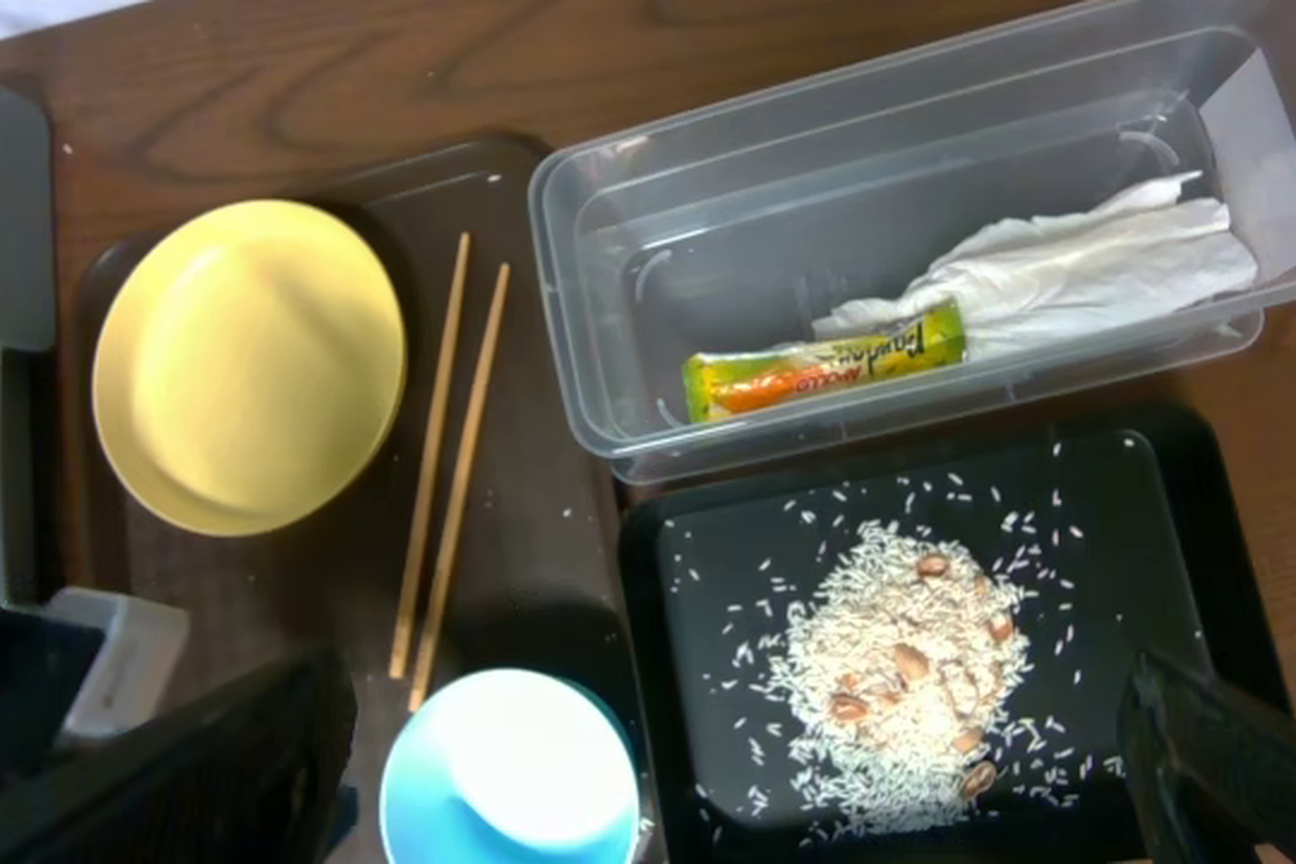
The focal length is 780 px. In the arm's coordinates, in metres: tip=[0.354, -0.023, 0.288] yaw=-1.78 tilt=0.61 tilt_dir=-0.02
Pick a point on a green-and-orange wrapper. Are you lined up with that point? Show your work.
Green-and-orange wrapper: pixel (735, 382)
Where the gripper would land if lowered vertically: (807, 599)
Error right in the picture ~ -0.032 m
Error up in the picture ~ 0.102 m
Picture right, in the arm's axes = (cos(yaw), sin(yaw)) = (cos(-1.78), sin(-1.78)) = (-0.208, -0.978)
Picture up, in the arm's axes = (-sin(yaw), cos(yaw)) = (0.978, -0.208)
Move = error right * picture right + error up * picture up = -0.032 * (-0.208, -0.978) + 0.102 * (0.978, -0.208) = (0.106, 0.010) m
Target = tip + move = (0.354, -0.023) + (0.106, 0.010) = (0.460, -0.013) m
Distance to move = sqrt(0.106**2 + 0.010**2) = 0.106 m
Lined up (within 0.02 m)? 0.106 >= 0.02, so no
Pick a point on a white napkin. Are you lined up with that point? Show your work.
White napkin: pixel (1054, 277)
Where the gripper would land if lowered vertically: (807, 599)
Error right in the picture ~ 0.119 m
Error up in the picture ~ 0.149 m
Picture right, in the arm's axes = (cos(yaw), sin(yaw)) = (cos(-1.78), sin(-1.78)) = (-0.208, -0.978)
Picture up, in the arm's axes = (-sin(yaw), cos(yaw)) = (0.978, -0.208)
Move = error right * picture right + error up * picture up = 0.119 * (-0.208, -0.978) + 0.149 * (0.978, -0.208) = (0.121, -0.147) m
Target = tip + move = (0.354, -0.023) + (0.121, -0.147) = (0.475, -0.170) m
Distance to move = sqrt(0.121**2 + (-0.147)**2) = 0.190 m
Lined up (within 0.02 m)? 0.190 >= 0.02, so no
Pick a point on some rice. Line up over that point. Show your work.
Rice: pixel (889, 776)
Where the gripper would land if lowered vertically: (807, 599)
Error right in the picture ~ 0.037 m
Error up in the picture ~ -0.081 m
Picture right, in the arm's axes = (cos(yaw), sin(yaw)) = (cos(-1.78), sin(-1.78)) = (-0.208, -0.978)
Picture up, in the arm's axes = (-sin(yaw), cos(yaw)) = (0.978, -0.208)
Move = error right * picture right + error up * picture up = 0.037 * (-0.208, -0.978) + (-0.081) * (0.978, -0.208) = (-0.087, -0.019) m
Target = tip + move = (0.354, -0.023) + (-0.087, -0.019) = (0.267, -0.042) m
Distance to move = sqrt((-0.087)**2 + (-0.019)**2) = 0.089 m
Lined up before moving (within 0.02 m)? 0.089 >= 0.02, so no
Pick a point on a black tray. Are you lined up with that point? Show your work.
Black tray: pixel (1155, 567)
Where the gripper would land if lowered vertically: (807, 599)
Error right in the picture ~ 0.162 m
Error up in the picture ~ 0.015 m
Picture right, in the arm's axes = (cos(yaw), sin(yaw)) = (cos(-1.78), sin(-1.78)) = (-0.208, -0.978)
Picture up, in the arm's axes = (-sin(yaw), cos(yaw)) = (0.978, -0.208)
Move = error right * picture right + error up * picture up = 0.162 * (-0.208, -0.978) + 0.015 * (0.978, -0.208) = (-0.019, -0.162) m
Target = tip + move = (0.354, -0.023) + (-0.019, -0.162) = (0.335, -0.185) m
Distance to move = sqrt((-0.019)**2 + (-0.162)**2) = 0.163 m
Lined up (within 0.02 m)? 0.163 >= 0.02, so no
